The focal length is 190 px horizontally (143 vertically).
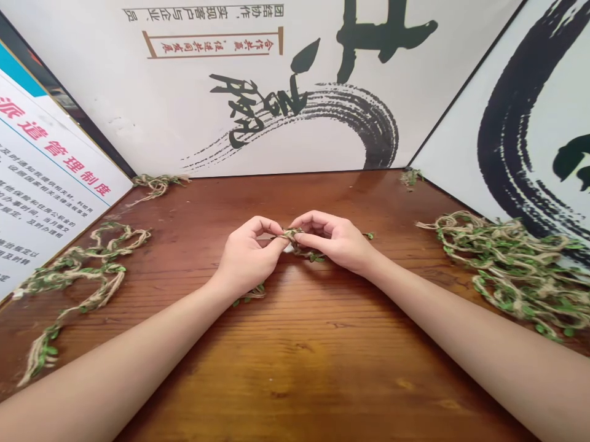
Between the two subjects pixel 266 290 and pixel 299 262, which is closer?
pixel 266 290

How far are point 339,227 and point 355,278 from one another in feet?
0.348

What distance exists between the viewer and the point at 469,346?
19.1 cm

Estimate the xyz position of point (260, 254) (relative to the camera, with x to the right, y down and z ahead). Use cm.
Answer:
(-4.1, 5.3, 22.3)

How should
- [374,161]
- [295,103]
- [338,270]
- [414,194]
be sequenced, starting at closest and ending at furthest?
[338,270] < [295,103] < [414,194] < [374,161]

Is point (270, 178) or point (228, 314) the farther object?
point (270, 178)

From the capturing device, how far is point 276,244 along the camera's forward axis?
0.248 m

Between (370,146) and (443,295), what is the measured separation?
42.3 cm

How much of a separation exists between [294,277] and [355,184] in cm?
34.2

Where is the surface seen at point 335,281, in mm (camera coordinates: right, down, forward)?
(55, 113, 279)

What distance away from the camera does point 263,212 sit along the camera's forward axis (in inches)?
14.82

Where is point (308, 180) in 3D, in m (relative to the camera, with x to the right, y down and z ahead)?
(0.032, -0.137, 0.493)

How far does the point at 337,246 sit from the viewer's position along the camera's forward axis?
0.758ft

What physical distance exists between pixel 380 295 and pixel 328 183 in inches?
13.28

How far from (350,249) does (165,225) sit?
0.330 metres

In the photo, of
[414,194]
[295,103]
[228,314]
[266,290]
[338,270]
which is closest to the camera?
[228,314]

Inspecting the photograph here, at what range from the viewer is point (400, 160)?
1.772 ft

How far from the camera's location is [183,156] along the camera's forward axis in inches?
16.55

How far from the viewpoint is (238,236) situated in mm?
232

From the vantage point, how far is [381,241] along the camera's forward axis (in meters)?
0.338

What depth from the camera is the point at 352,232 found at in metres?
0.252

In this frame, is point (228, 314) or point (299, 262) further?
point (299, 262)

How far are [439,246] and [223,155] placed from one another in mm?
481
